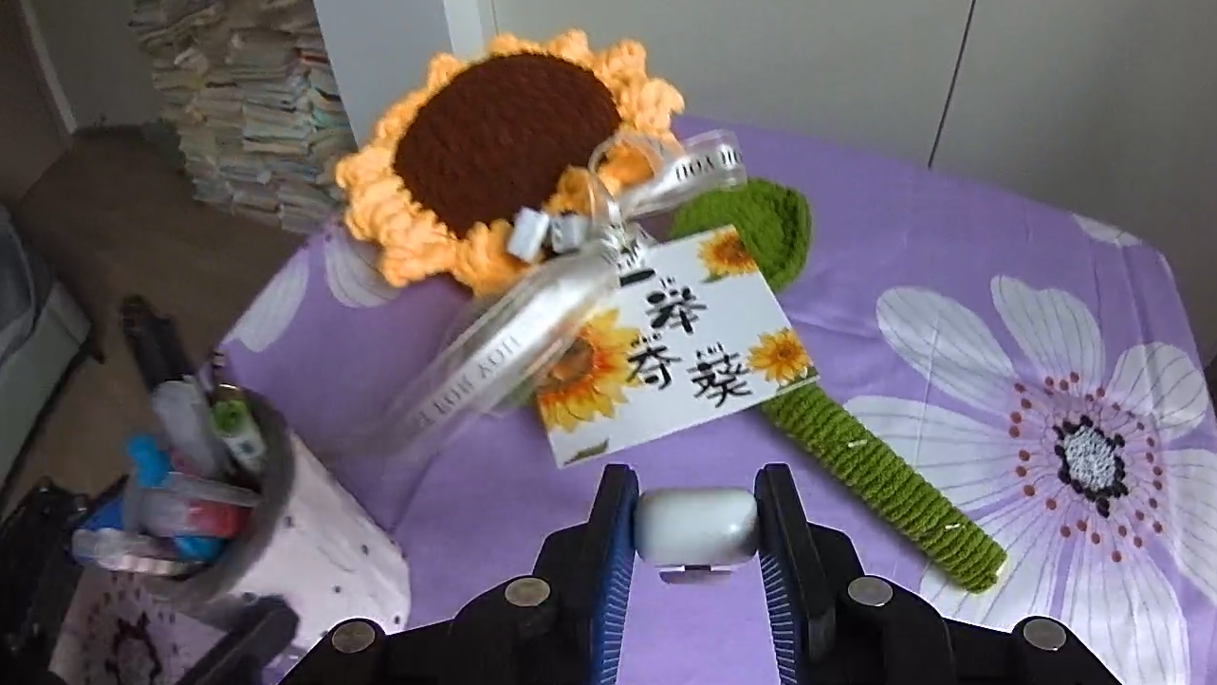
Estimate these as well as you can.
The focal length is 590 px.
What's the minimum gripper opening that fits around the paper tag, in cm? Format: JSON
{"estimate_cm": 10.2}
What distance separates the paper tag located at (697,342) from the sunflower located at (497,133), in cm? Format: JSON
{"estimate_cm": 14.6}
